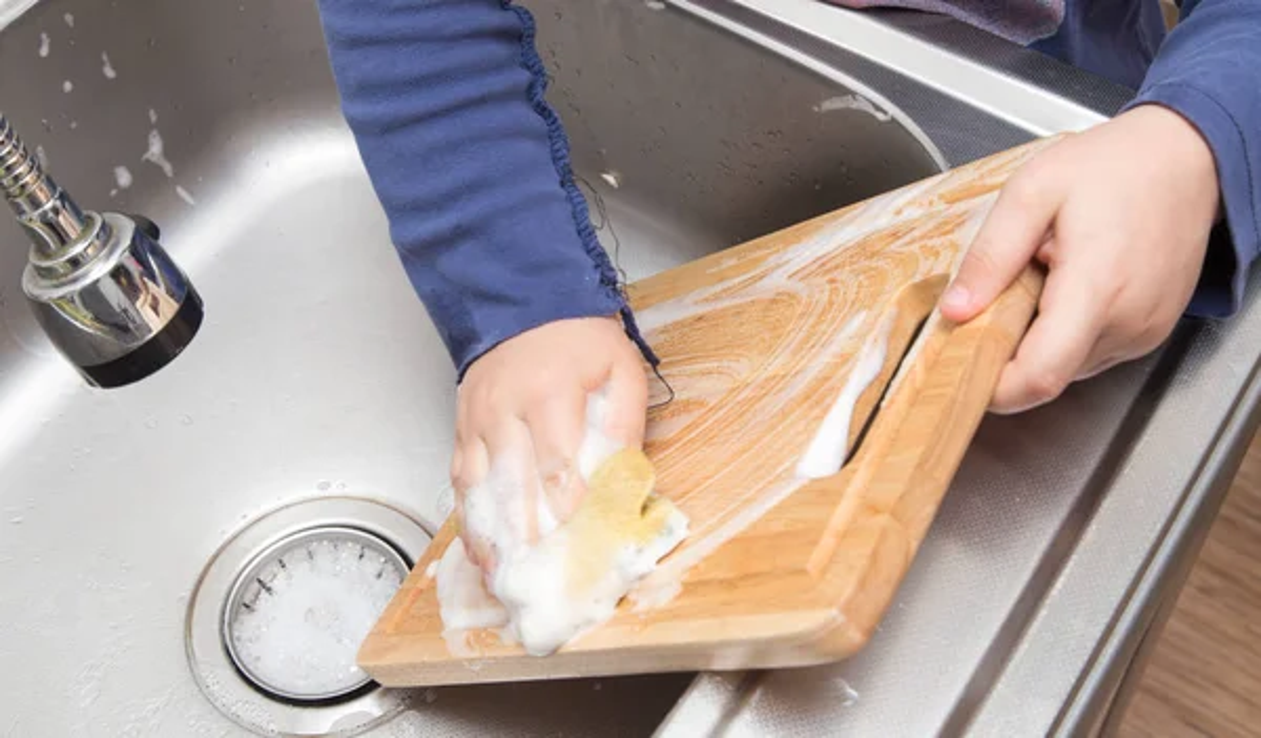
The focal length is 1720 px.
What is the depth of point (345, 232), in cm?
91.1
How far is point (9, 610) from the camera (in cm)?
77.0
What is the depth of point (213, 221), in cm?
90.6
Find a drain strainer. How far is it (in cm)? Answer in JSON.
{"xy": [312, 612], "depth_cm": 77.8}
